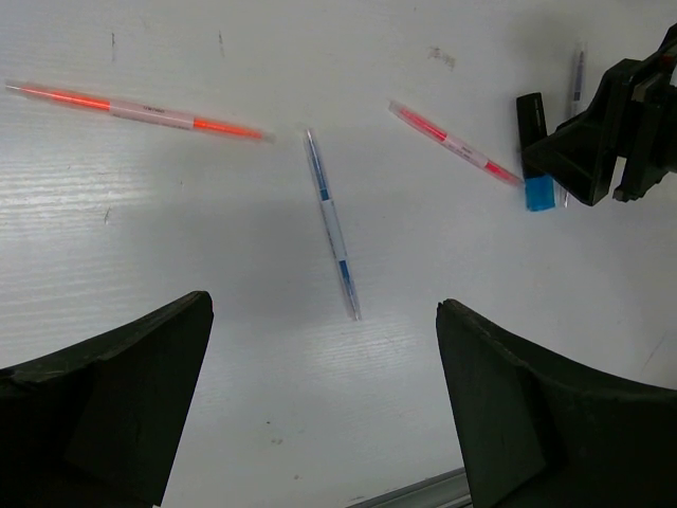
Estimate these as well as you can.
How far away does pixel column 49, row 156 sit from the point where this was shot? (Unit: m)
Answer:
0.244
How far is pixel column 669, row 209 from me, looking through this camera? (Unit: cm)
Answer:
47.6
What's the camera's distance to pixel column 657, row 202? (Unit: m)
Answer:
0.467
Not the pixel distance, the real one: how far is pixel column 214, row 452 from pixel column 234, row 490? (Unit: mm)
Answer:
39
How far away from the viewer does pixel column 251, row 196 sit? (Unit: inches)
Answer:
11.5
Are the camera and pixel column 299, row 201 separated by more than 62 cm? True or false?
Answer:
False
